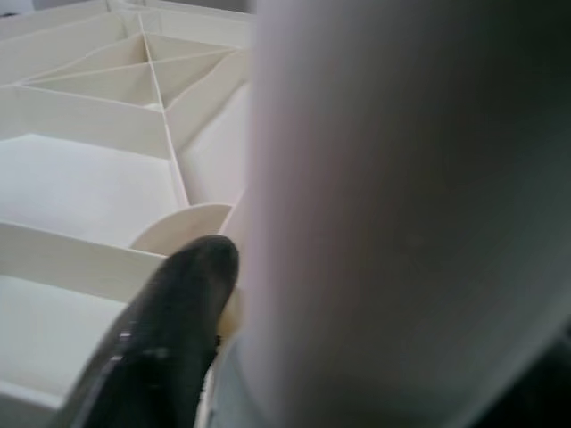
Question: What's the depth of the spot at pixel (x=367, y=34) in this frame in meters? Roughly is fine.
Answer: 0.06

Question: How far would I have to move to get from the spot at pixel (x=367, y=34) to the spot at pixel (x=366, y=273) in a straight line in meters? Roughly is fine.
Answer: 0.04

Question: What's the distance from my viewpoint to the spot at pixel (x=334, y=186) in meters? Roughly is fine.
Answer: 0.06

